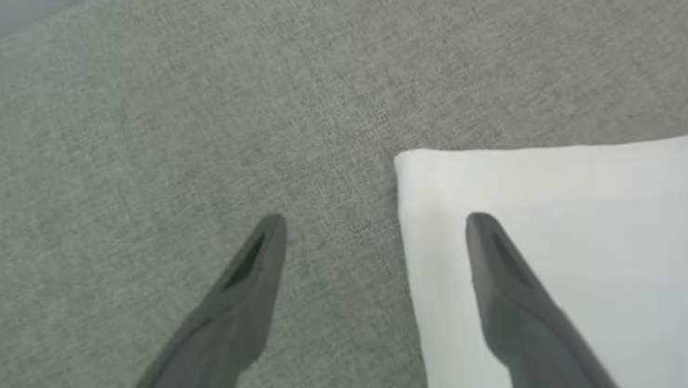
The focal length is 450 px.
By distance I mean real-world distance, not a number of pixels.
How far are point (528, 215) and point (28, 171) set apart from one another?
145 millimetres

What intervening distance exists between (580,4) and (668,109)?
45 millimetres

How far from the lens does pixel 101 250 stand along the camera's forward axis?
0.12 meters

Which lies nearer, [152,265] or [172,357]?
[172,357]

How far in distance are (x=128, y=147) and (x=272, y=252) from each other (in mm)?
65

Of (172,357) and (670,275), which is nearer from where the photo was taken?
(172,357)

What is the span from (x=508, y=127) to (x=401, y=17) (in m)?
0.05

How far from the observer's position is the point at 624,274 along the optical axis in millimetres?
122

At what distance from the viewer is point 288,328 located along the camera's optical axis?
0.12 metres

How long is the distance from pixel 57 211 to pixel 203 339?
7.9 cm

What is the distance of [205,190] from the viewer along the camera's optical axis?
0.414 feet

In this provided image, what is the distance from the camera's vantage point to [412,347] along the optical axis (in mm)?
115

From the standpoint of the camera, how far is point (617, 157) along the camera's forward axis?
0.428 ft

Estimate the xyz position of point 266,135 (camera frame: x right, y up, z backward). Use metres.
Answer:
(-0.022, 0.017, -0.131)

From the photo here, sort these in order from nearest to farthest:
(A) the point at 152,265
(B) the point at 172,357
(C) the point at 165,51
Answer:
(B) the point at 172,357, (A) the point at 152,265, (C) the point at 165,51

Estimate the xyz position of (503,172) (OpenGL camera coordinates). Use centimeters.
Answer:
(4.7, 0.7, -13.0)

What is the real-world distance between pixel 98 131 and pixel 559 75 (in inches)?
5.53

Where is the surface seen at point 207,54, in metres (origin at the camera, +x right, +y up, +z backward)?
(-0.041, 0.042, -0.140)

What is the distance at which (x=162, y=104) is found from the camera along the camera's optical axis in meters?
0.14

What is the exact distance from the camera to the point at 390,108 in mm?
134

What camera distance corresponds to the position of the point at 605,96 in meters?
0.14

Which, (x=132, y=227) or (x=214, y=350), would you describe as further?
(x=132, y=227)

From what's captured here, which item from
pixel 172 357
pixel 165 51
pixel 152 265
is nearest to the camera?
pixel 172 357
